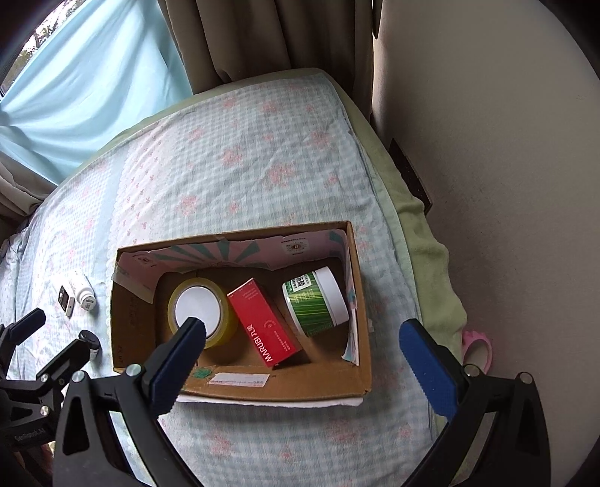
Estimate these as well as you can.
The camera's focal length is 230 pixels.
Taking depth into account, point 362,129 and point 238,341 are 44 centimeters apart.
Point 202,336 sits 10 centimeters from the camera.
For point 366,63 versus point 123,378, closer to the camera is point 123,378.
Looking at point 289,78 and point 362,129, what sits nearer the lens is point 362,129.
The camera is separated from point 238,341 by 29 centimeters.
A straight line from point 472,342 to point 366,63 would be 75 centimeters long.
